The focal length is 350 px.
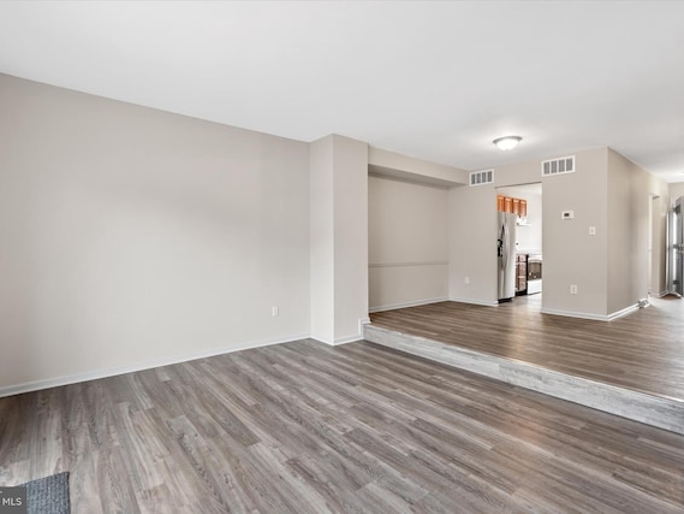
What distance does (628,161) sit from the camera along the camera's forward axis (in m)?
5.79

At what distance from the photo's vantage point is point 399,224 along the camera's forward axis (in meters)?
6.14

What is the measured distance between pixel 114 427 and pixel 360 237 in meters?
3.29

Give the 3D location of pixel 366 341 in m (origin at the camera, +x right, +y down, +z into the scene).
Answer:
(0.31, 1.11, 4.62)

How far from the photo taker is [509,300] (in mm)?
6940

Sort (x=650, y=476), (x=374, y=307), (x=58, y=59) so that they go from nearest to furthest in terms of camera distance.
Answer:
(x=650, y=476)
(x=58, y=59)
(x=374, y=307)

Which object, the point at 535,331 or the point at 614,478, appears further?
the point at 535,331

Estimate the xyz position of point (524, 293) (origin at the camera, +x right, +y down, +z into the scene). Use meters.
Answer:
(4.01, 0.79, 7.85)

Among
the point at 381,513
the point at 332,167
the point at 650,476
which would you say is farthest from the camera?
the point at 332,167

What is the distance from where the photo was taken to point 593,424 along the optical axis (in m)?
2.52

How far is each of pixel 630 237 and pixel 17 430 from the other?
7.89 metres

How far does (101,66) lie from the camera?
268 cm

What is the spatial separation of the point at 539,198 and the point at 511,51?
744 cm

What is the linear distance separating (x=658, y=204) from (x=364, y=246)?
7.24 m

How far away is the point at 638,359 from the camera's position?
3400 mm

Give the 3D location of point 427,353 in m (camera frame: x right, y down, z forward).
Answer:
(0.94, 1.07, 3.93)

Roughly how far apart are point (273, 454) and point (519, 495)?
133 centimetres

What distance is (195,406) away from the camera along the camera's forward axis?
2.69 metres

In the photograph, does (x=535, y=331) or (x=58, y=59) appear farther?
(x=535, y=331)

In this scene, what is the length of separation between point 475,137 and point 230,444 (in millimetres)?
4395

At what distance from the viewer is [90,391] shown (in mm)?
2902

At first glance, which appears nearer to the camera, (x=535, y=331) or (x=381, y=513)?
(x=381, y=513)

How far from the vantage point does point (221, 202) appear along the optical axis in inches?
155
